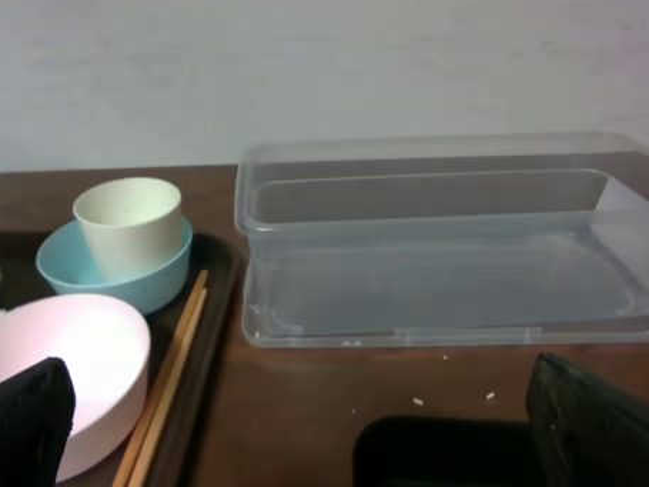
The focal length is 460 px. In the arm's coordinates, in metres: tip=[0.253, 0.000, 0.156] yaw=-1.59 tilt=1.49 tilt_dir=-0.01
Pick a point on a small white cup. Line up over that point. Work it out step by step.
Small white cup: at (126, 242)
Where the gripper would land: below the picture
Error right in the picture: about -0.120 m
Error up in the picture: about 0.204 m
Picture right, in the arm's axes = (cos(yaw), sin(yaw)) = (cos(-1.59), sin(-1.59)) = (-0.019, -1.000)
Picture up, in the arm's axes = (-sin(yaw), cos(yaw)) = (1.000, -0.019)
Move = error right * picture right + error up * picture up = -0.120 * (-0.019, -1.000) + 0.204 * (1.000, -0.019) = (0.206, 0.116) m
New position = tip + move = (0.253, 0.000) + (0.206, 0.116) = (0.459, 0.116) m
Length of the move = sqrt(0.206^2 + 0.116^2) = 0.236 m
Lined up before moving (within 0.02 m)? 0.236 >= 0.02, so no
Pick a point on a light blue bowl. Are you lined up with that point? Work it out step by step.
Light blue bowl: at (64, 263)
Where the gripper would land: below the picture
Error right in the picture: about -0.189 m
Error up in the picture: about 0.237 m
Picture right, in the arm's axes = (cos(yaw), sin(yaw)) = (cos(-1.59), sin(-1.59)) = (-0.019, -1.000)
Picture up, in the arm's axes = (-sin(yaw), cos(yaw)) = (1.000, -0.019)
Move = error right * picture right + error up * picture up = -0.189 * (-0.019, -1.000) + 0.237 * (1.000, -0.019) = (0.241, 0.184) m
New position = tip + move = (0.253, 0.000) + (0.241, 0.184) = (0.494, 0.184) m
Length of the move = sqrt(0.241^2 + 0.184^2) = 0.303 m
Lined up (within 0.02 m)? 0.303 >= 0.02, so no
